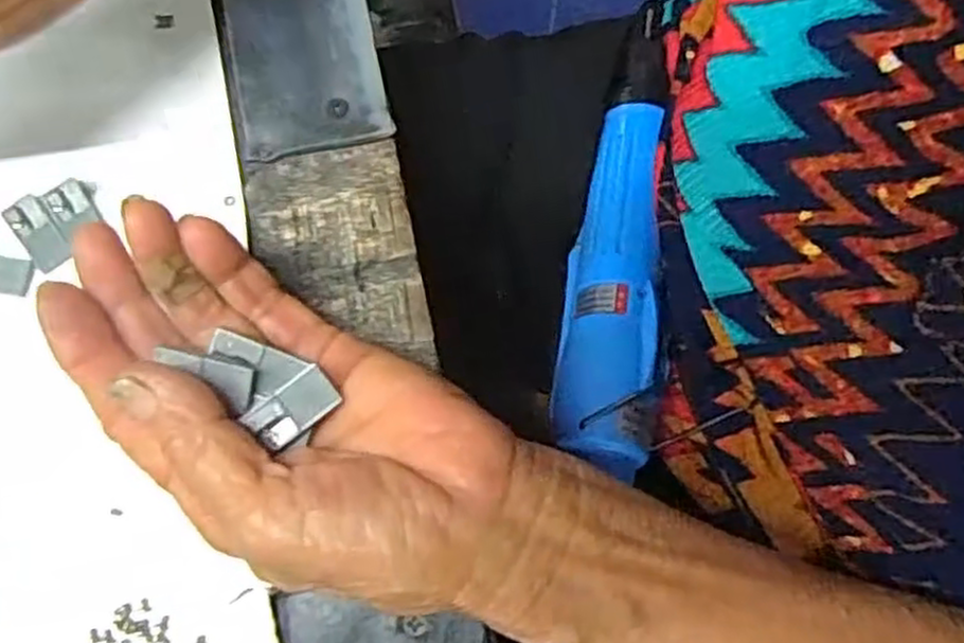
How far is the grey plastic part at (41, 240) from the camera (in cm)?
26.6
